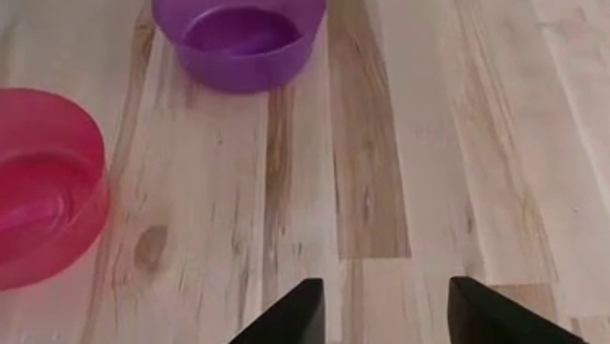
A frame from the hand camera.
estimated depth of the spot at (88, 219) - 30.1 cm.
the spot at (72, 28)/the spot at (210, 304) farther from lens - The spot at (72, 28).
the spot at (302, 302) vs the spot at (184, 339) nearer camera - The spot at (302, 302).
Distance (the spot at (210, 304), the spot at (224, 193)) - 7.3 cm.
